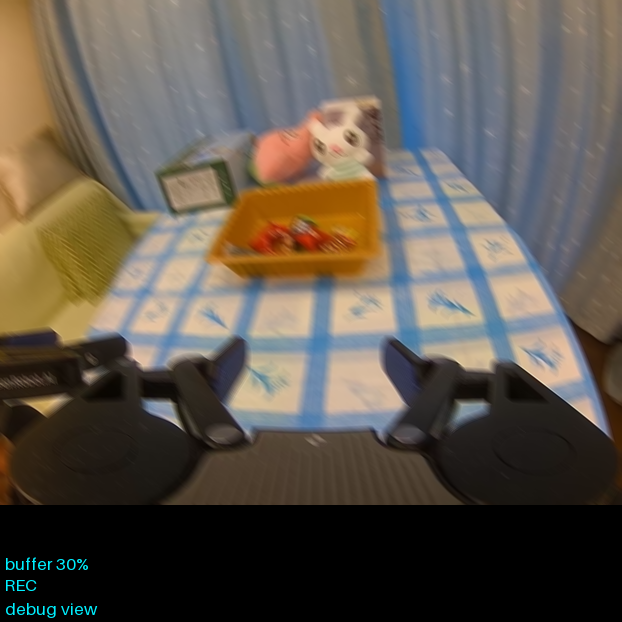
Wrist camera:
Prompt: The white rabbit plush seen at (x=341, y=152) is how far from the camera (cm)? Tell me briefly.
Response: 63.3 cm or so.

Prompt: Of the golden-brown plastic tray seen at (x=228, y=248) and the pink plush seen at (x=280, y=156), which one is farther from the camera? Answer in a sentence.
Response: That's the pink plush.

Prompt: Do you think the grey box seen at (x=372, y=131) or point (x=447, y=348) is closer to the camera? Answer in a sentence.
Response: Point (x=447, y=348) is nearer.

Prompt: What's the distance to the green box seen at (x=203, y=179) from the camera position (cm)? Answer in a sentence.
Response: It's roughly 71.6 cm from the lens.

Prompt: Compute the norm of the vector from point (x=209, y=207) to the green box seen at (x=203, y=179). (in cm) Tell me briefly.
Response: Approximately 7.8 cm.

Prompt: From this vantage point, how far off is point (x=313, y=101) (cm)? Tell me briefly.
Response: Roughly 91.6 cm.

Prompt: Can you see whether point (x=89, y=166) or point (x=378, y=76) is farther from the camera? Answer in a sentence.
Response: Point (x=89, y=166), it's more distant.

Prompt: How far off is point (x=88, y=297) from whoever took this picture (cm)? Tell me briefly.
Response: Close to 109.6 cm.

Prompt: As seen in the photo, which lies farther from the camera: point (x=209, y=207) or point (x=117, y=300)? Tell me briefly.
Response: Probably point (x=209, y=207).

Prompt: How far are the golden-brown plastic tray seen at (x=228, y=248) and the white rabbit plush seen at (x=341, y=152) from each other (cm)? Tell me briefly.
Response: Close to 31.8 cm.

